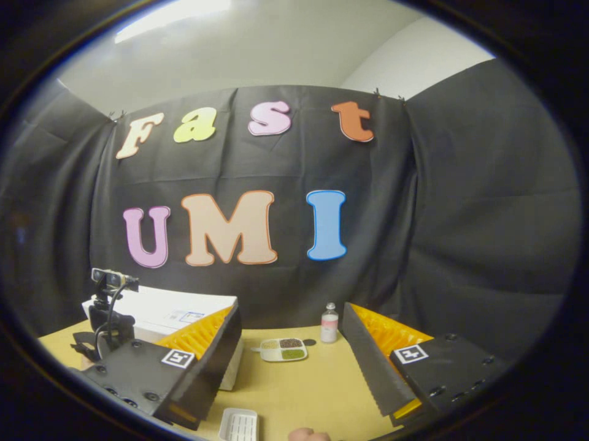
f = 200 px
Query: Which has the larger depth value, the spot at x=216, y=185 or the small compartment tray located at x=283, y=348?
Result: The spot at x=216, y=185.
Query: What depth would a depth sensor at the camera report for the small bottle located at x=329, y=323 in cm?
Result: 58.1 cm.
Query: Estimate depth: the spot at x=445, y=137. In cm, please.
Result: 64.6 cm.
